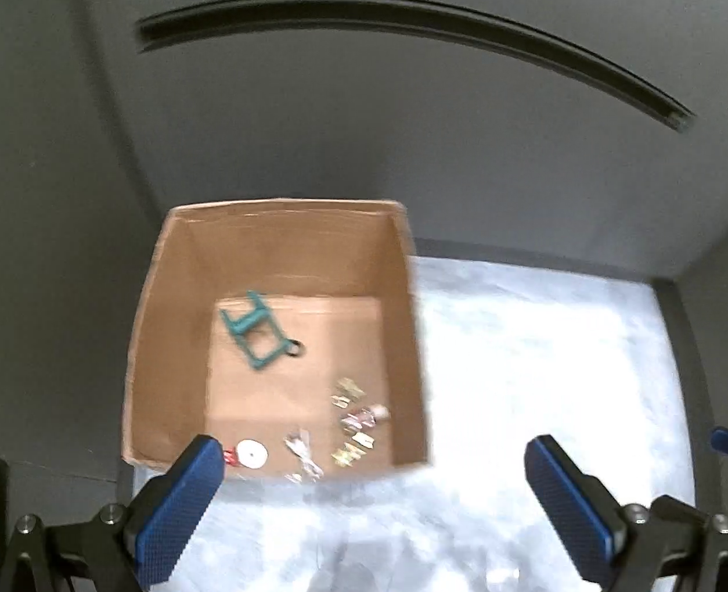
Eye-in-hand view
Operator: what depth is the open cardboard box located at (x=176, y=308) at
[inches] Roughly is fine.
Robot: ~15 in
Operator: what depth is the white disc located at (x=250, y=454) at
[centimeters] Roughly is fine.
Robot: ~43 cm
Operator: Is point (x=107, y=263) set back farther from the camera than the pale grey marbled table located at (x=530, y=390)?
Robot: No
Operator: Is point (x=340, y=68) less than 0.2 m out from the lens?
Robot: No
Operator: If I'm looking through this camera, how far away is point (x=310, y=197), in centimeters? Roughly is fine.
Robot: ~46 cm
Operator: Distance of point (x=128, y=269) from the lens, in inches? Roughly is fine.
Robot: ~16 in
